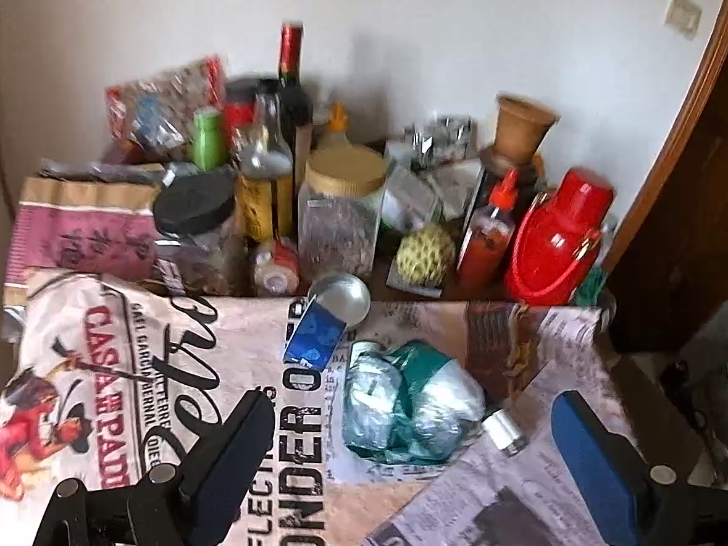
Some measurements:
In this image, the depth of the sauce bottle at pixel (x=492, y=225) is roughly 46.1 centimeters.
The breadth of the sauce bottle at pixel (x=492, y=225) is about 5.6 centimeters.
From where the picture was taken, the clay pot at pixel (x=523, y=121) is about 41.5 centimeters away.
